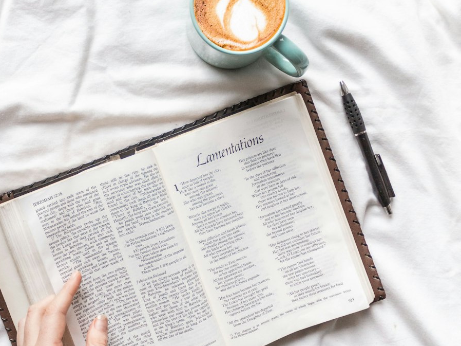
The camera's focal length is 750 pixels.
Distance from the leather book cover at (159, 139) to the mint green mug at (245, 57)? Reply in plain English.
Straight-line distance, the mint green mug at (245, 57) to the leather book cover at (159, 139): 11.5 cm.

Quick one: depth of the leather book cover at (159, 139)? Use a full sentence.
The camera sees the leather book cover at (159, 139) at a depth of 73.3 cm.

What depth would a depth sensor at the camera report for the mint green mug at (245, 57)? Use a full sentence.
From where the picture was taken, the mint green mug at (245, 57) is about 69.1 cm away.

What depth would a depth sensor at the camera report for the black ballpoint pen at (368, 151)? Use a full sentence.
Looking through the camera, the black ballpoint pen at (368, 151) is about 74.8 cm away.

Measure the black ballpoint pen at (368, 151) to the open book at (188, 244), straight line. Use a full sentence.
The distance from the black ballpoint pen at (368, 151) to the open book at (188, 244) is 20.2 cm.

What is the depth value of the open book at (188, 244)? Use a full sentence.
The range from the camera to the open book at (188, 244) is 73.6 cm.

